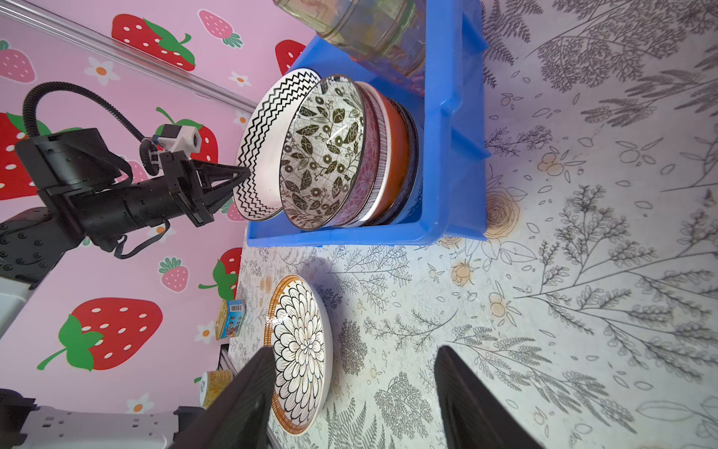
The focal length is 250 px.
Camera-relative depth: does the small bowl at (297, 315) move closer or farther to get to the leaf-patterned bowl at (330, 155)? closer
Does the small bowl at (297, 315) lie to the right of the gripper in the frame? No
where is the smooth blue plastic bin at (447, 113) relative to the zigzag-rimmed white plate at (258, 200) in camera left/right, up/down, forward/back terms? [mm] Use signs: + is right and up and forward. [206, 35, -231]
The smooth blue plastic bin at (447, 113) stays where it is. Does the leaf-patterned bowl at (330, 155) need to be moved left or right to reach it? right
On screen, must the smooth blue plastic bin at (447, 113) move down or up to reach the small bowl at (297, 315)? down
